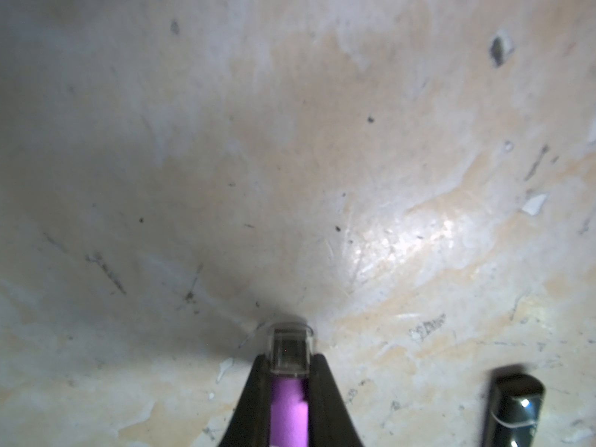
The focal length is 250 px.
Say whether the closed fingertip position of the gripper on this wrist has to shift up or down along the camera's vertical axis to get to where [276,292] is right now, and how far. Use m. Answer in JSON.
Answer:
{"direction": "up", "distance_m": 0.028}

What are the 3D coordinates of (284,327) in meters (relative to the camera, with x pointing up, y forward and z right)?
(-0.037, 0.094, -0.005)

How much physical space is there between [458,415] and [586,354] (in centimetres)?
5.8

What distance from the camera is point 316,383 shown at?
0.245 ft

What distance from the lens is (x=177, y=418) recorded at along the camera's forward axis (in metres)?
0.110

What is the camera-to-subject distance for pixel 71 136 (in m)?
0.070

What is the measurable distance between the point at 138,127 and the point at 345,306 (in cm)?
8.5

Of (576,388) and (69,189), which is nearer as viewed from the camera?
(69,189)

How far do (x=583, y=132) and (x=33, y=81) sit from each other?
0.504 feet

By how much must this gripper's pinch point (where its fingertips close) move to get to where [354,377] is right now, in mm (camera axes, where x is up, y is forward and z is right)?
(-10, 10, 24)

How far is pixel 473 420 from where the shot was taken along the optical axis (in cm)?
11.7

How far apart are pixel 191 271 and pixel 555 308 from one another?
137 mm

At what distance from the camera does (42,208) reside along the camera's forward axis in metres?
0.076

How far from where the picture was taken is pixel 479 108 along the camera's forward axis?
0.070 m

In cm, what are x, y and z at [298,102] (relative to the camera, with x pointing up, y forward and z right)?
(3.1, 6.9, 0.0)

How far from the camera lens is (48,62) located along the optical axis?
64 millimetres

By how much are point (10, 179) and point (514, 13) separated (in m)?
0.144

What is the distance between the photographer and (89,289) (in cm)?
8.6

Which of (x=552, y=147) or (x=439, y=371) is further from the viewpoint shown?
(x=439, y=371)

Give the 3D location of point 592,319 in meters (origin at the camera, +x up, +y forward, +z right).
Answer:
(-0.035, 0.099, 0.117)

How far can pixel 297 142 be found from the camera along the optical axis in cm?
7.2

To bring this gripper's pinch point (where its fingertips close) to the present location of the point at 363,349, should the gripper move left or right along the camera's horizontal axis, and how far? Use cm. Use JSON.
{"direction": "right", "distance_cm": 2.6}

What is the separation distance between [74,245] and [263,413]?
76mm

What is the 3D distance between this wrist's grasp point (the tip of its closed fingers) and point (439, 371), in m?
0.061
